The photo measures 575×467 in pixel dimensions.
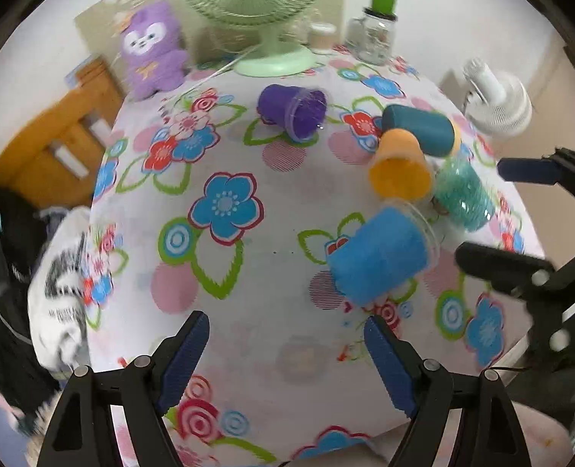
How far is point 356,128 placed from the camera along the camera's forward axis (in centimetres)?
30.5

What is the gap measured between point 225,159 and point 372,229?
203 mm

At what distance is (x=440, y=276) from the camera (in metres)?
0.22

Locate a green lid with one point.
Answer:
[383,3]

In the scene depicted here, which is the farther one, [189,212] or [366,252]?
[189,212]

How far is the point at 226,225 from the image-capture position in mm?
245

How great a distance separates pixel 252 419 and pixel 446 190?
0.31m

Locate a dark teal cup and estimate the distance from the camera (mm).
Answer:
(420,129), 248 mm

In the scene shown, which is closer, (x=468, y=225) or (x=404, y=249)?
(x=404, y=249)

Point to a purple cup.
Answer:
(294,110)

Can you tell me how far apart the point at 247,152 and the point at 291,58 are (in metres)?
0.27

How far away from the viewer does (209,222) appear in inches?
9.74

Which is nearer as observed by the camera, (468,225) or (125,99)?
(468,225)

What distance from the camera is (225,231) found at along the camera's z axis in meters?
0.24

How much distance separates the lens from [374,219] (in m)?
0.18

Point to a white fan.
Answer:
[500,100]

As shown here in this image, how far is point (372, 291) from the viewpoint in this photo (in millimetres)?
174

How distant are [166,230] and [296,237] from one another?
148mm

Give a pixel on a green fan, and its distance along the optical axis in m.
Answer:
[271, 51], 0.368 m

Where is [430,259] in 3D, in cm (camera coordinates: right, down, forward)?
(11.6, 1.9, 16.5)

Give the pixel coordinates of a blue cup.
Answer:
(382, 256)

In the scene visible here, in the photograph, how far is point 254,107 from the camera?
0.33 m

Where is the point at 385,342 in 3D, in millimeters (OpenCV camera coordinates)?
(42, 45, 85)
